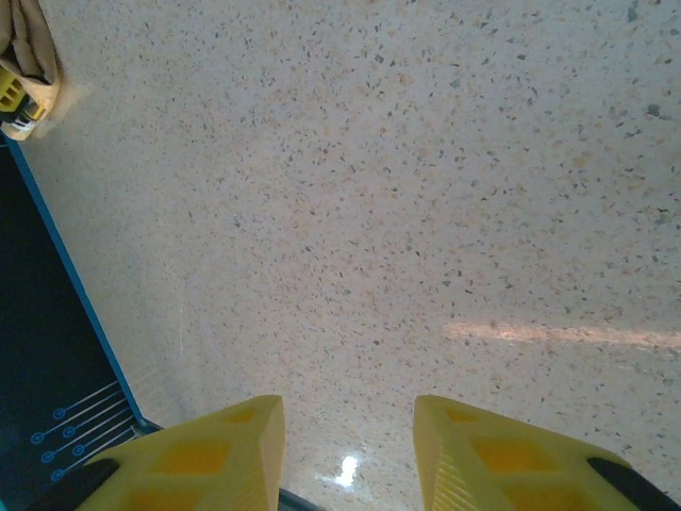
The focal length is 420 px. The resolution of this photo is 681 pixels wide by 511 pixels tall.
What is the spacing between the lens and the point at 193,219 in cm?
35.0

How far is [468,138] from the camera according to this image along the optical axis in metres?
0.179

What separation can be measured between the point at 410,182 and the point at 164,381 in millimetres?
483

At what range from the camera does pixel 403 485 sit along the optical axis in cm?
29.9

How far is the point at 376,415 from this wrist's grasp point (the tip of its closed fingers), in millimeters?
212

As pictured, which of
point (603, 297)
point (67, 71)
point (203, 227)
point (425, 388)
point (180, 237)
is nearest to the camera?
point (603, 297)

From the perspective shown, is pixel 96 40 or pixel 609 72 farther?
pixel 96 40

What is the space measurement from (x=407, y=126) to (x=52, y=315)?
72.7 centimetres

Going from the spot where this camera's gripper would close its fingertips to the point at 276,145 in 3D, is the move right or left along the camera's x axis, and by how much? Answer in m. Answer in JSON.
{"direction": "left", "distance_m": 0.042}

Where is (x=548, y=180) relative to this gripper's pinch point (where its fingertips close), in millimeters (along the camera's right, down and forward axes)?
(81, -66, 72)

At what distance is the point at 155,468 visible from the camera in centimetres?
6.4

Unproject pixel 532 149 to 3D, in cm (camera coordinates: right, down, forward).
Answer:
(7.6, -4.4, 16.5)

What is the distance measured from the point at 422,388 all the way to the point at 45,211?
0.701m

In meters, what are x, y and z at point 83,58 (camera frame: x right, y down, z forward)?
(-0.233, -0.182, 0.371)

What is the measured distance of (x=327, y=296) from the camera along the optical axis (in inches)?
10.89

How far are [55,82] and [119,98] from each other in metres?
0.119

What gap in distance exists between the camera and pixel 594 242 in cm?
16.2

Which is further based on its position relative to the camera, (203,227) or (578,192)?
(203,227)

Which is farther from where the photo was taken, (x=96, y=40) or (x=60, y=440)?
(x=60, y=440)

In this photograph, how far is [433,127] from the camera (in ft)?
0.615

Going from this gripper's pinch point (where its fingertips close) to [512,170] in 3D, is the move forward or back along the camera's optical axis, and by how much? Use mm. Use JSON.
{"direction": "forward", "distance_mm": 80}

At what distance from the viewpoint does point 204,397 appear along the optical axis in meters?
0.481

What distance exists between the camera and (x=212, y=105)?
11.04 inches

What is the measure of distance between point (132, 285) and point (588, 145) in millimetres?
493

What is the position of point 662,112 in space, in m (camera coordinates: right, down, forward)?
(0.105, -0.049, 0.136)

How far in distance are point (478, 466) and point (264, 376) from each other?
0.331 meters

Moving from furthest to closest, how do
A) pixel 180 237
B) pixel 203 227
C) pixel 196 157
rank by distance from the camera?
pixel 180 237, pixel 203 227, pixel 196 157
